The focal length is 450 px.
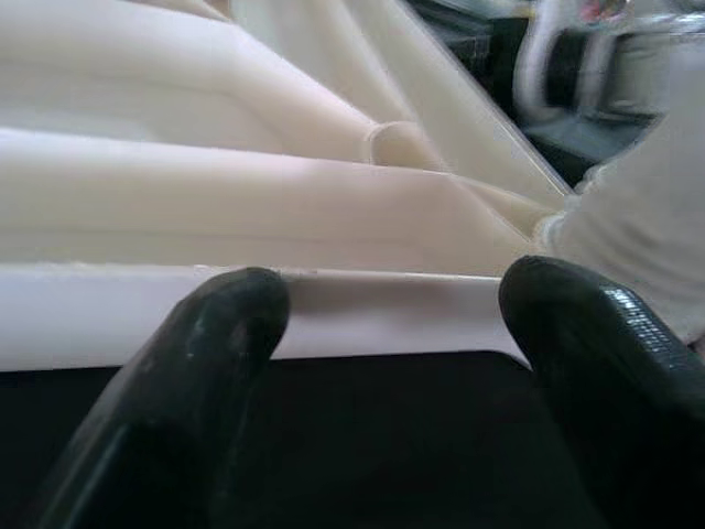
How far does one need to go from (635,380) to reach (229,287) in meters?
0.063

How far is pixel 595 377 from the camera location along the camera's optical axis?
6.5 centimetres

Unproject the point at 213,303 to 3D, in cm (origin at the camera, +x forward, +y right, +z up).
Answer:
(7.1, -2.3, -0.6)

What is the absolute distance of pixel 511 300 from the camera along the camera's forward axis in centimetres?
9.2

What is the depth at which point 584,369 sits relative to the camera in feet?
0.221

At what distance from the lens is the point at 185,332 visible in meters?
0.064

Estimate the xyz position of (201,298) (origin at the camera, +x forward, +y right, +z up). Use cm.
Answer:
(7.2, -2.5, -0.6)

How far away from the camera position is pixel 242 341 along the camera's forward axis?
7.2 centimetres

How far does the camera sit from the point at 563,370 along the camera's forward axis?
72 millimetres

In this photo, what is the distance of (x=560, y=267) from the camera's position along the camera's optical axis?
85mm

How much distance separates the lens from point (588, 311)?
0.073 m

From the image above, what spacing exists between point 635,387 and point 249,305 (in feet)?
0.194

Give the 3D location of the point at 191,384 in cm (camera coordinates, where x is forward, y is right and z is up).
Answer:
(6.1, -2.3, -1.7)

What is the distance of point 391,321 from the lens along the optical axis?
0.374ft
